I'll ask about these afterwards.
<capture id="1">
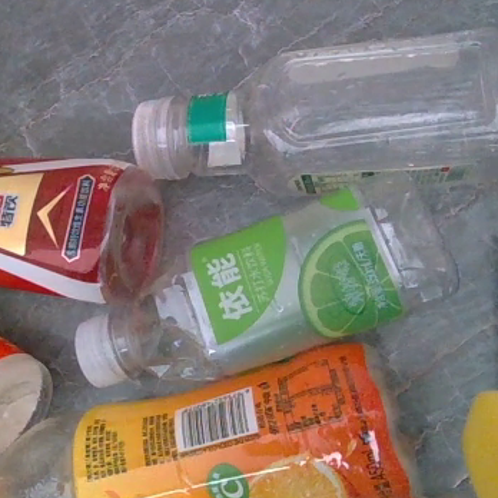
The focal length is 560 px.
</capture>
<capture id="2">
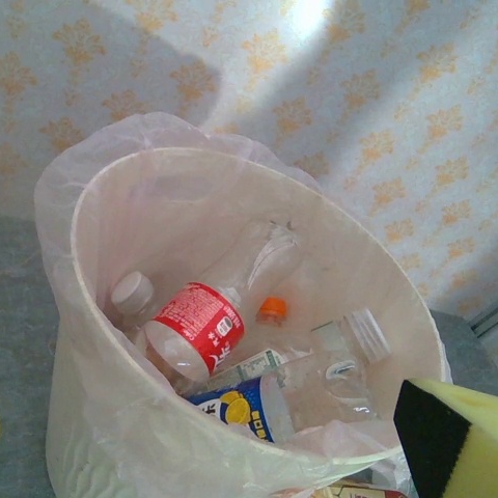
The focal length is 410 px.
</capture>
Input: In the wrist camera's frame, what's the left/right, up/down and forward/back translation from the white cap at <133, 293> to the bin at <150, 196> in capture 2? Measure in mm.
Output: Right by 19 millimetres; up by 85 millimetres; back by 29 millimetres.
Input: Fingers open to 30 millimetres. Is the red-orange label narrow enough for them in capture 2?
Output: No.
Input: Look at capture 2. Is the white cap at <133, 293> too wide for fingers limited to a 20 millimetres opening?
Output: Yes.
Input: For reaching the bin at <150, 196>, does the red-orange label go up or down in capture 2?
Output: Up.
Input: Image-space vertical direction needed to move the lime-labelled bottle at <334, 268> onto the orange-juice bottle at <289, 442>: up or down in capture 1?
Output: Down.
